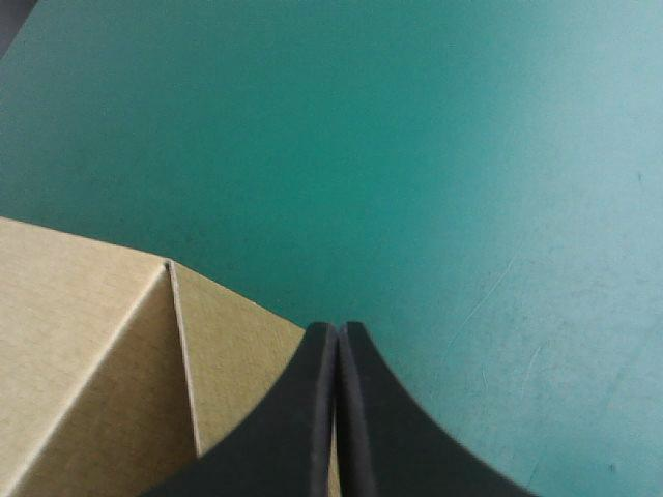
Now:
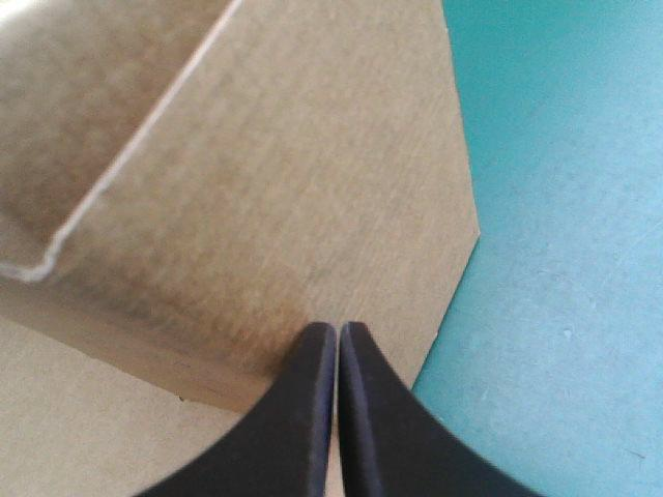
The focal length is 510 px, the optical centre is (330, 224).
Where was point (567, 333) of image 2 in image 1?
hidden
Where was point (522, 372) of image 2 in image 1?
hidden
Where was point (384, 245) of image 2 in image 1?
hidden
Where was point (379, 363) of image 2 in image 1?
on the gripper
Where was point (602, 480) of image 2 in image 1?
out of view
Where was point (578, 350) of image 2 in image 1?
hidden
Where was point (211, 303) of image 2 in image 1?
out of view
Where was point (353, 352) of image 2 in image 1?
on the gripper
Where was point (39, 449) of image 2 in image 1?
out of view
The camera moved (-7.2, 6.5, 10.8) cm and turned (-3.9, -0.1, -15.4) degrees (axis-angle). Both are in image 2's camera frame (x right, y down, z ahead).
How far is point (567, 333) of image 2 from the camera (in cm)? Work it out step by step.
Match in image 1: hidden, so can't triangulate
Depth: about 21.3 cm
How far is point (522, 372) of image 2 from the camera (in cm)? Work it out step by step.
Match in image 1: hidden, so can't triangulate
Depth: about 21.1 cm
